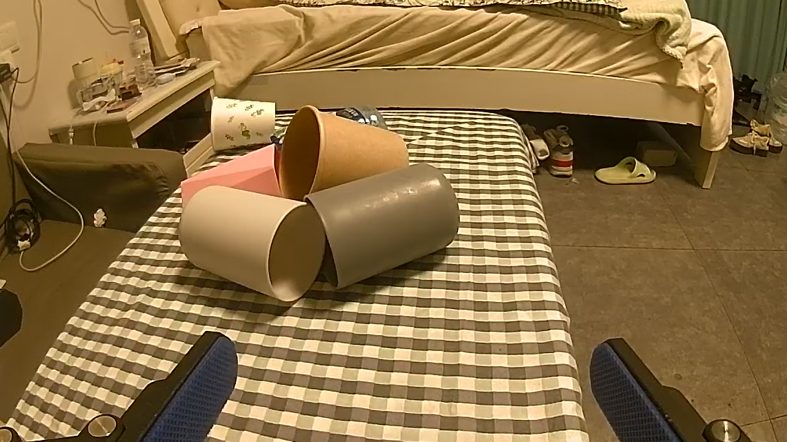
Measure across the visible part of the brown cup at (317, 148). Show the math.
Actual span ≈ 9.4 cm
Opposite edges: (280, 160), (380, 128)
Span in the image = sqrt((380 - 280)^2 + (160 - 128)^2) = 105 px
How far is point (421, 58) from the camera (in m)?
1.274
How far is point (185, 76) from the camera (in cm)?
110.1
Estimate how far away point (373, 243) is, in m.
0.281
